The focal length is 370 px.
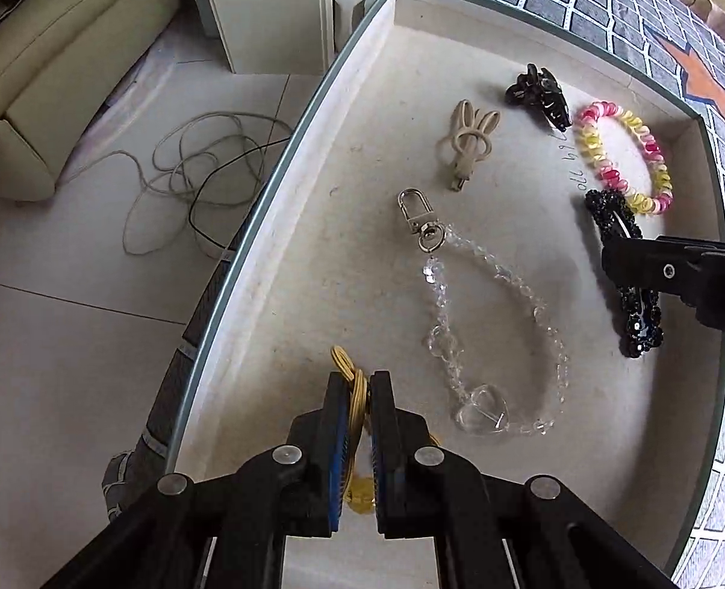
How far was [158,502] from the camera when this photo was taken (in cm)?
5.7

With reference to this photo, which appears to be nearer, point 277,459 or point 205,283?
point 277,459

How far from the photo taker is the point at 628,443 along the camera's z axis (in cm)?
13.6

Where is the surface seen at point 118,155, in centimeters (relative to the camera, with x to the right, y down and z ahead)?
(-65.2, -37.0, 78.7)

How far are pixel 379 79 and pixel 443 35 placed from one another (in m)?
0.060

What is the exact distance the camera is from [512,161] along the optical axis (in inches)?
6.46

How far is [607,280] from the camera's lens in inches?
5.96

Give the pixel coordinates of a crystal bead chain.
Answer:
(485,334)

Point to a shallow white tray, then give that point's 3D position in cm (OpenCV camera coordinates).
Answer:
[479,27], at (6.9, -15.6, 16.9)

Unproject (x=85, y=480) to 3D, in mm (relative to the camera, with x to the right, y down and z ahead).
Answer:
(-648, 440, 607)

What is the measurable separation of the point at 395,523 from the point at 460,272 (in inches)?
4.30

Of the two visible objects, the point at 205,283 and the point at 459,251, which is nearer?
the point at 459,251

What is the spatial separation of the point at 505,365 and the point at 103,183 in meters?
1.014

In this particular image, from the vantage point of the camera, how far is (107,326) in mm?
693

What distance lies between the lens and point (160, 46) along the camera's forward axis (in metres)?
0.857

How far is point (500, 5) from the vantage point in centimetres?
15.1

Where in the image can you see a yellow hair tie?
(344, 362)

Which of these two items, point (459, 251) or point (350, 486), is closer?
point (350, 486)

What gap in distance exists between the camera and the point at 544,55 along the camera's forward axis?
0.553 feet

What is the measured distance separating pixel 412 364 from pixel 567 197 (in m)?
0.113
